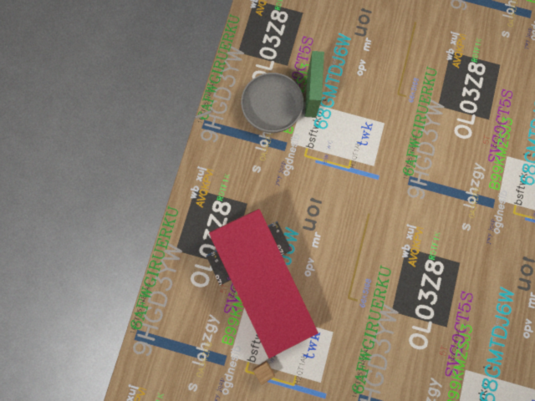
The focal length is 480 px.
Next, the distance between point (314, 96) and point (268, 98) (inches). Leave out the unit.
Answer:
4.3
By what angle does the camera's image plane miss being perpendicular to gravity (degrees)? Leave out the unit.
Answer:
10
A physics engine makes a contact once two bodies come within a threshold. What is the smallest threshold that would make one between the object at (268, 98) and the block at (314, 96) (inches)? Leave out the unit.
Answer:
0.2
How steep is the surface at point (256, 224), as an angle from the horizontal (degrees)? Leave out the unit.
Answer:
10
